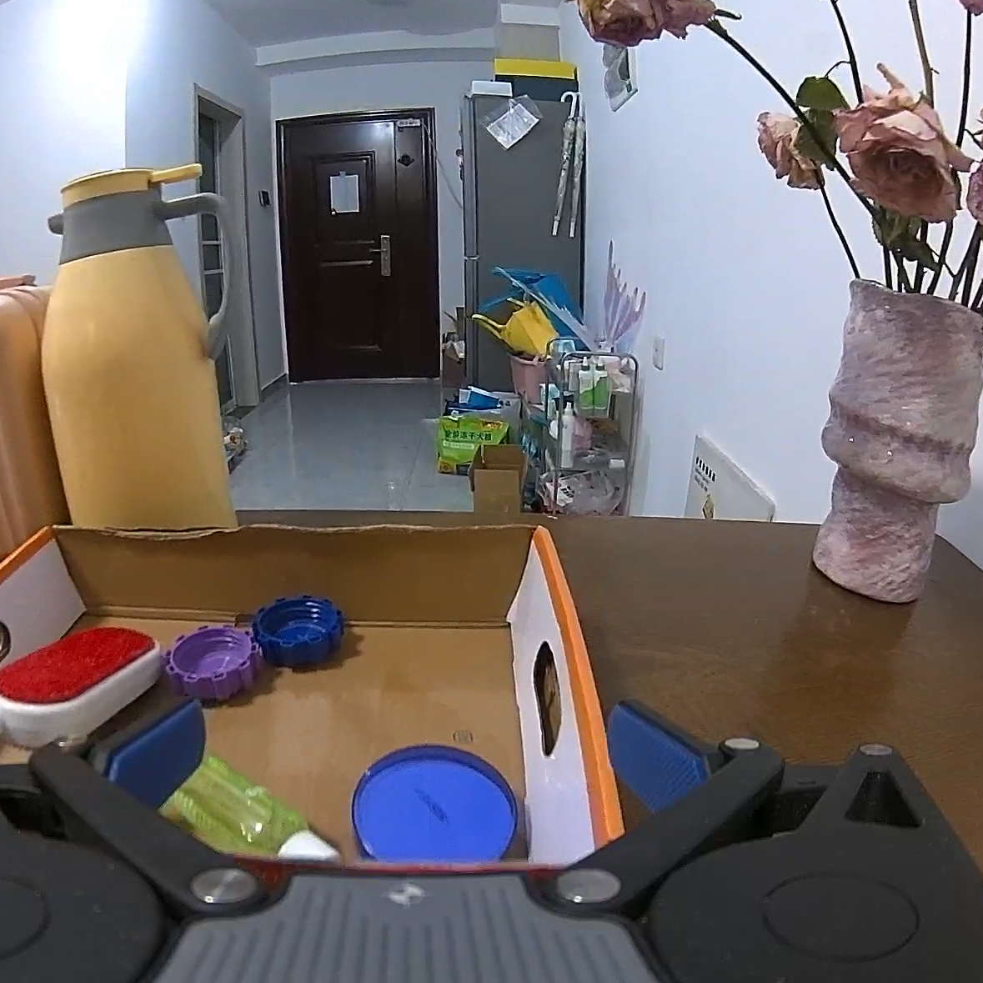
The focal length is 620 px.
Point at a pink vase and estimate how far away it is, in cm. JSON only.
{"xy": [900, 435], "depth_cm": 32.7}
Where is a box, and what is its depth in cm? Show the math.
Location: (497, 473)
Endpoints: (469, 479), (524, 479)
Apparent size = 524 - 469 = 55 px
Real size ≈ 18.1 cm
Distance from the camera = focal length · real size / apparent size = 620 · 18.1 / 55 = 204.0 cm
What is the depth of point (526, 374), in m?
2.466
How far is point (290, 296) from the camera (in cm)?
425.0
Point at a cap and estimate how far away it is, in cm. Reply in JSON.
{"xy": [428, 804], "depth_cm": 23.2}
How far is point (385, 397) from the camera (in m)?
4.180
